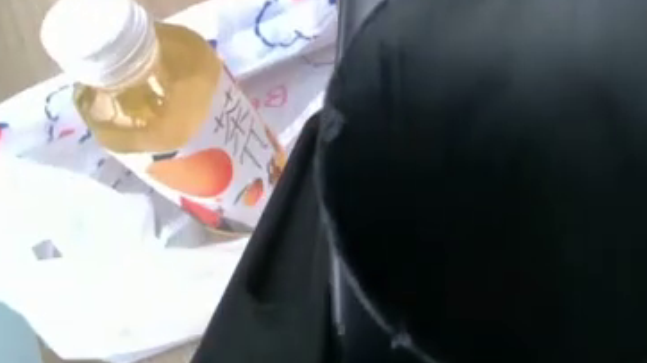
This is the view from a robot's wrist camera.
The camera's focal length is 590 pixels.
Find the depth of the bottle @ (x=147, y=84). (Unit: mm)
Roughly 252 mm
Find the depth of point (x=252, y=329). (Unit: mm)
Roughly 80 mm
Find the depth of point (x=136, y=295). (Unit: mm)
Roughly 291 mm
Find the depth of point (x=231, y=211). (Unit: mm)
Roughly 336 mm
Find the depth of point (x=99, y=49). (Unit: mm)
Roughly 233 mm
